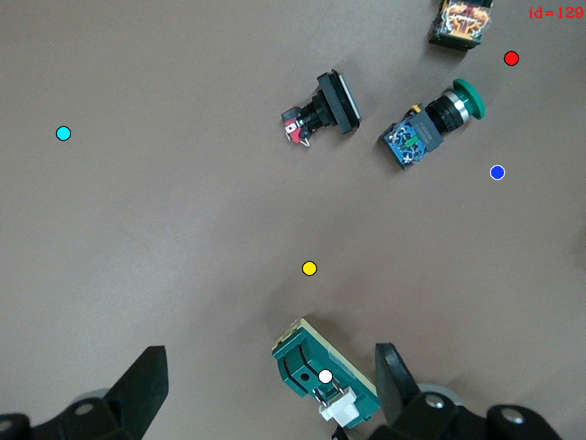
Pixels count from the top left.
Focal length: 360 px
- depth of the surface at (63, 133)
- around 337mm
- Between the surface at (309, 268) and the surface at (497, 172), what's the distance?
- around 195mm
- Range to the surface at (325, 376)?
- around 334mm
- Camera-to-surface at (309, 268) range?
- around 355mm
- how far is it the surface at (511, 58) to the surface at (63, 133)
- around 407mm
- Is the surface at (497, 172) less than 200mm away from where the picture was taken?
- nope
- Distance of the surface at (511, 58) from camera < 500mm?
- yep
